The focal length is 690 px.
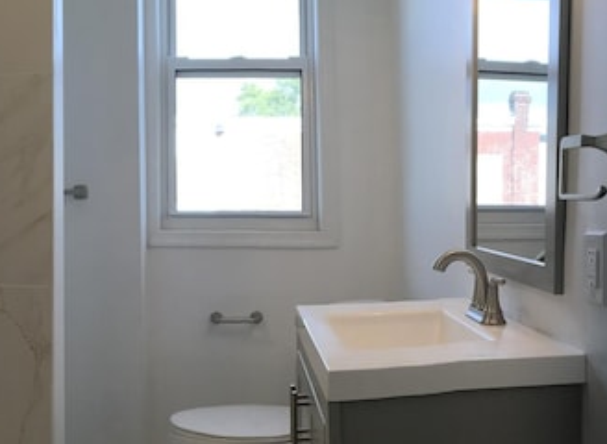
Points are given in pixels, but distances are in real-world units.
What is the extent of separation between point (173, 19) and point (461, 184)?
1.55 metres

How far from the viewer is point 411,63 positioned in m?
2.60

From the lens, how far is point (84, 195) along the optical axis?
2578 millimetres

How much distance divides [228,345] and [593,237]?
179 centimetres

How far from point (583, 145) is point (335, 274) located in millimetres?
1700

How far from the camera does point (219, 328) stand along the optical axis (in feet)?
9.27

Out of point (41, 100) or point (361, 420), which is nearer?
point (361, 420)

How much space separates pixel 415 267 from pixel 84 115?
139cm

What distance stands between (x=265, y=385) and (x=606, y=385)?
1.80 m

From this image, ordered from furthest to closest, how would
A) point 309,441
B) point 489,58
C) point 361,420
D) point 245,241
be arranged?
point 245,241 > point 489,58 > point 309,441 > point 361,420

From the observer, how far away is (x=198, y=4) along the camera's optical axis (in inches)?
117

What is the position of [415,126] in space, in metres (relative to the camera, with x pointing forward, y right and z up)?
(2.57, 0.40, 0.34)

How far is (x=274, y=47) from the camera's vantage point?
117 inches

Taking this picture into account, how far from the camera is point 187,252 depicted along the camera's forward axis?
283 centimetres

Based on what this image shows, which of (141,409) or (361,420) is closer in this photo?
(361,420)

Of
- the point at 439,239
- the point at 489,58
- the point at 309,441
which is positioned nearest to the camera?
the point at 309,441

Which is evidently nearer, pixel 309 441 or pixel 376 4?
pixel 309 441

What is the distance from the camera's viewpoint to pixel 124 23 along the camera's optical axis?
103 inches

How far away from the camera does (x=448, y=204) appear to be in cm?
221

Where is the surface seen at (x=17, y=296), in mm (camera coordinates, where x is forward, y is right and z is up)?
(1866, -816, -214)

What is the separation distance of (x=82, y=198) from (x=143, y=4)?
0.84 m

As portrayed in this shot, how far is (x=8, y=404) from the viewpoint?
1.87m

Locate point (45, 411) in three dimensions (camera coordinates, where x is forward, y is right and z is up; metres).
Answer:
(1.86, -0.74, -0.54)
